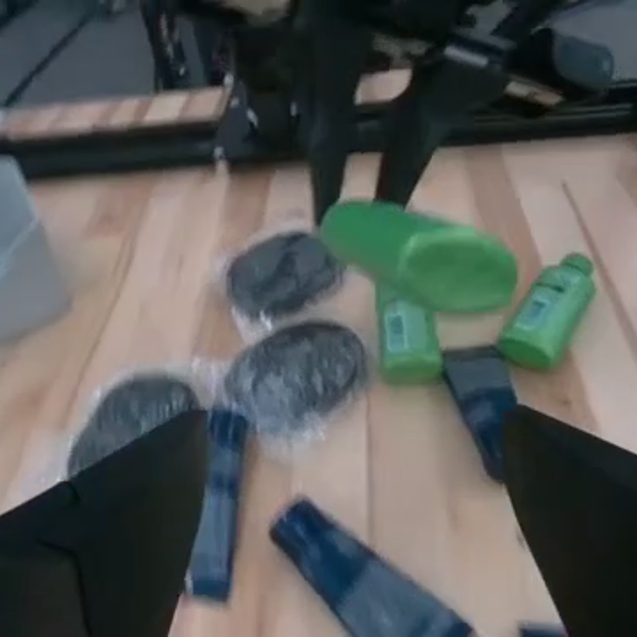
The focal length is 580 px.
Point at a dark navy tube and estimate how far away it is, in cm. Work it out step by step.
Position in the image: (211, 556)
Opposite edges: (207, 596), (228, 411)
Apparent size = sqrt((228 - 207)^2 + (596 - 411)^2) = 186 px
True size ≈ 9.9 cm
Depth = focal length * true size / apparent size = 580 * 9.9 / 186 = 30.9 cm
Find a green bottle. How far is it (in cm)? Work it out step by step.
Position in the image: (538, 333)
Opposite edges: (527, 298), (577, 323)
Apparent size = sqrt((577 - 527)^2 + (323 - 298)^2) = 56 px
True size ≈ 3.5 cm
Depth = focal length * true size / apparent size = 580 * 3.5 / 56 = 36.2 cm
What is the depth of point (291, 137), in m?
0.573
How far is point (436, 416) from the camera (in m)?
0.351
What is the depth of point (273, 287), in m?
0.439
